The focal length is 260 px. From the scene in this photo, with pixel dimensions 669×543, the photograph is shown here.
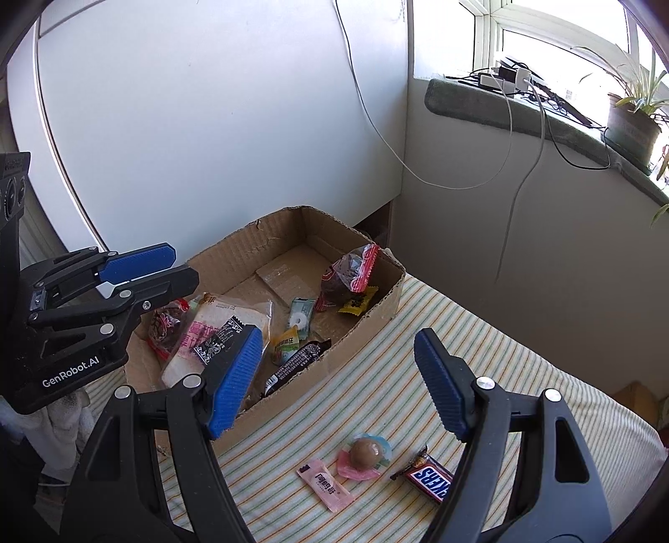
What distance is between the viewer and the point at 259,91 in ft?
0.859

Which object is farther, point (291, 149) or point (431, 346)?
point (291, 149)

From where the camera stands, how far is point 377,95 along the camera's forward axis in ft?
1.348

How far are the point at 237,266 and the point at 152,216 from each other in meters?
0.123

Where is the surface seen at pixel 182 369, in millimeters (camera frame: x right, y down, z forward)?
(-133, 91, 180)

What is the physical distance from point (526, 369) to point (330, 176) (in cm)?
41.3

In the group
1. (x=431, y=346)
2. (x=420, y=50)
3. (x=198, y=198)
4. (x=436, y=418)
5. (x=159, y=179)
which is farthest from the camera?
(x=420, y=50)

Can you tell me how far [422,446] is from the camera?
0.164 metres

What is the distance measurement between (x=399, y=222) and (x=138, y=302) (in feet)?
2.245

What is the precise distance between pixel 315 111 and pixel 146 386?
40.8cm

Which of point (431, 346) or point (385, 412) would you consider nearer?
point (431, 346)

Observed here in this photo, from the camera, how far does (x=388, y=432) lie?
6.96 inches

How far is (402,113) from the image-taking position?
19.27 inches

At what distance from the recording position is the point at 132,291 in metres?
0.097

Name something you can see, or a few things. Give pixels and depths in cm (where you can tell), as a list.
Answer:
- pink sachet [324, 487]
- cardboard box [368, 321]: 19.6 cm
- power strip [507, 79]: 34.8 cm
- wrapped bread slice [196, 334]: 20.2 cm
- red-edged dark pastry bag [346, 275]: 22.3 cm

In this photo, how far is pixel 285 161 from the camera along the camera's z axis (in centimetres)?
35.4

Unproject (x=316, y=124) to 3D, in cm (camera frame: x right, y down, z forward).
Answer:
(-2.9, -21.5, 35.7)

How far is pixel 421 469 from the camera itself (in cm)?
13.7
